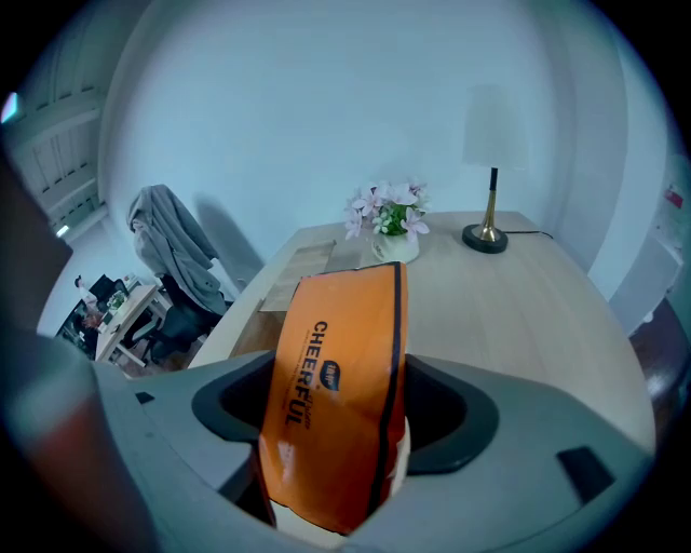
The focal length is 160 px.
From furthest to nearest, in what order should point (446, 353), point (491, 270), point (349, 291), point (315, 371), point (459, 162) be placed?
point (459, 162), point (491, 270), point (446, 353), point (349, 291), point (315, 371)

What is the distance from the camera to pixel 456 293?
0.28 metres

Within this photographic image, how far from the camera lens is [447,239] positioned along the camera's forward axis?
1.402 feet

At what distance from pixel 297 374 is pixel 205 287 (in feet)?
3.08

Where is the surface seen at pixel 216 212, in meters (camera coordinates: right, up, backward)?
(-0.783, 0.386, -0.825)

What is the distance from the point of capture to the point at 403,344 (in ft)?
0.28

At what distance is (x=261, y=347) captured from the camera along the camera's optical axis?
0.852ft

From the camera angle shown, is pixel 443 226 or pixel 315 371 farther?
pixel 443 226

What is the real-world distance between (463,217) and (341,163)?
1.640 ft

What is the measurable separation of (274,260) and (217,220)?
2.276ft

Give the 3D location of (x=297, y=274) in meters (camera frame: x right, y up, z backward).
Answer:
(-0.095, -0.001, -0.331)

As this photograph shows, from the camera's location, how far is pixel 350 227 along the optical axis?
13.77 inches

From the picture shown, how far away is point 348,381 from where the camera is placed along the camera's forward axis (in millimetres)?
80

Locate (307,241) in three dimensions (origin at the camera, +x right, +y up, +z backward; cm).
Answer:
(-14.2, 13.0, -62.7)

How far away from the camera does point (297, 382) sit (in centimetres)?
8.4

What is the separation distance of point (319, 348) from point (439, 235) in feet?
1.63

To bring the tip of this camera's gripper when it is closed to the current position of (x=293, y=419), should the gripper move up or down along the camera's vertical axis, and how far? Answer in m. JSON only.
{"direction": "down", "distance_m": 0.029}

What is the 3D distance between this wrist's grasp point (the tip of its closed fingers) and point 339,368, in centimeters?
2.2

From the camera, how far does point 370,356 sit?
0.09 m

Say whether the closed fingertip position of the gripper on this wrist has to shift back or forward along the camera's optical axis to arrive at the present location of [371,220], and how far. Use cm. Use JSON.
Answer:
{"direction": "forward", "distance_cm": 20.0}

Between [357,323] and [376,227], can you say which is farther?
[376,227]

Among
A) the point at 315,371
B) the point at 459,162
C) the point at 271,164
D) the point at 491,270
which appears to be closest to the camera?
the point at 315,371

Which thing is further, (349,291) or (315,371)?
(349,291)

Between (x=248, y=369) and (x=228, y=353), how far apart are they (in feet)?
1.05

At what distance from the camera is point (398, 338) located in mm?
88

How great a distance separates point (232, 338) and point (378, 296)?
375 millimetres

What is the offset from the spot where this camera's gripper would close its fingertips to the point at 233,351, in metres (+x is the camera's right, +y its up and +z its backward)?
(-0.155, -0.061, -0.095)
